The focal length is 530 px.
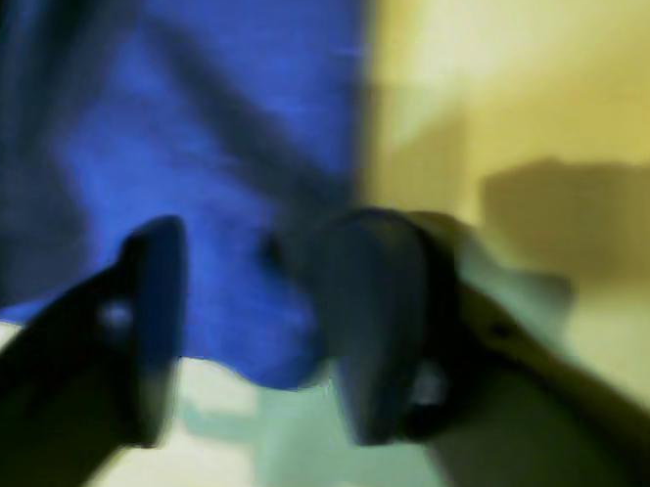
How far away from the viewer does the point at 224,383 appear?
0.538 ft

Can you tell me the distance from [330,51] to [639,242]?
8.4 cm

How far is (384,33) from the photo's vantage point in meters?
0.130

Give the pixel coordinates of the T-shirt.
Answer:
(226, 113)

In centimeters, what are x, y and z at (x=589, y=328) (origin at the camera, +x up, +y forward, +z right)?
(-2.0, 13.1, 6.2)

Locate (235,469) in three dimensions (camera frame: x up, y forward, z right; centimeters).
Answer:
(-7.5, 17.0, -3.0)

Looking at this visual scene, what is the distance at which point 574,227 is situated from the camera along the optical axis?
128 millimetres

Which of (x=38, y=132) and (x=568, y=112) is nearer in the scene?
(x=568, y=112)

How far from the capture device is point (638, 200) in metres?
0.123

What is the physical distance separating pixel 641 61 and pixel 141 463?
0.185 m

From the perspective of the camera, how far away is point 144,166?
0.532 feet

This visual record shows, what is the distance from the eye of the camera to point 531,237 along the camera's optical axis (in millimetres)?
131

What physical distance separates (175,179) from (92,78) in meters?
0.042

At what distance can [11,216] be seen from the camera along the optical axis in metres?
0.181

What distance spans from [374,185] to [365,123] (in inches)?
0.61

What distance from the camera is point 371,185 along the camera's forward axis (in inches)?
5.46
